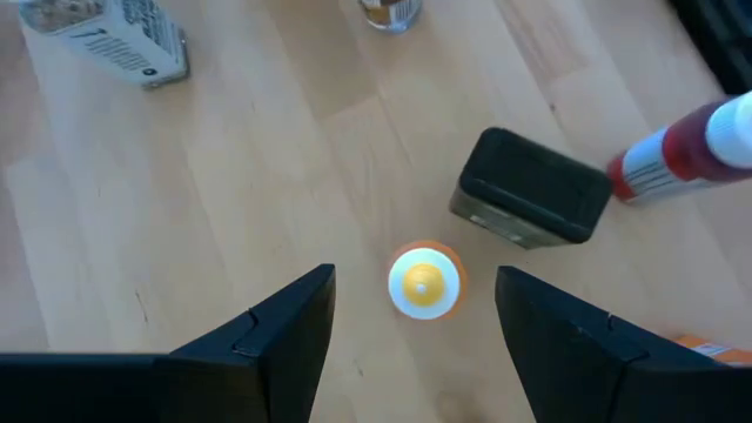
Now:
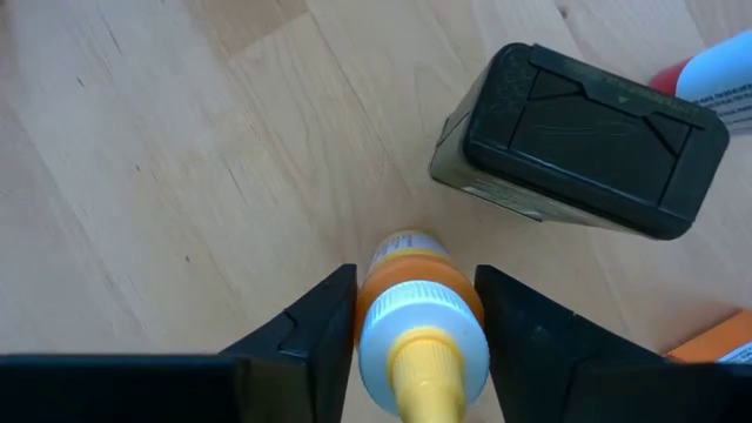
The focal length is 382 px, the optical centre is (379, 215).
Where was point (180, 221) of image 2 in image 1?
[274, 224]
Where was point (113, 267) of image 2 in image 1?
[223, 251]
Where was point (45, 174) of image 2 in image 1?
[191, 184]
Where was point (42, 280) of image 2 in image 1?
[176, 255]
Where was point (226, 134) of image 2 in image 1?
[313, 169]
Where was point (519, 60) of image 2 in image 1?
[495, 136]
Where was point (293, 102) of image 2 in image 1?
[360, 152]
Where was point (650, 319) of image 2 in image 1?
hidden
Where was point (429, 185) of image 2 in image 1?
[449, 216]
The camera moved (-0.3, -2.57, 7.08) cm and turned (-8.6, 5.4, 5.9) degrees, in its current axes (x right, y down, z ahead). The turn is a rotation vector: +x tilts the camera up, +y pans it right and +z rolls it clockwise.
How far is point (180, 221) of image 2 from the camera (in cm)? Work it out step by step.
In image 1: (274, 224)
Lens distortion: small
Corrected for the turn = (274, 224) rotated by (8.6, -5.4, -5.9) degrees = (232, 179)
Parallax in x = 232 − 180 = 52 px
Pixels from centre = 232 − 379 = -147 px
Depth = (focal length × move right − pixels from centre × move ahead) ÷ parallax = (382 × (-0.3) − (-147) × 7.08) ÷ 52 = (-114.6 − (-1040.76)) ÷ 52 = 926.16 ÷ 52 = 17.8 cm
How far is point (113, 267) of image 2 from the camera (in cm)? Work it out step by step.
In image 1: (223, 251)
Lens distortion: small
Corrected for the turn = (223, 251) rotated by (8.6, -5.4, -5.9) degrees = (182, 212)
Parallax in x = 182 − 113 = 69 px
Pixels from centre = 182 − 379 = -197 px
Depth = (focal length × move right − pixels from centre × move ahead) ÷ parallax = (382 × (-0.3) − (-197) × 7.08) ÷ 69 = (-114.6 − (-1394.76)) ÷ 69 = 1280.16 ÷ 69 = 18.6 cm
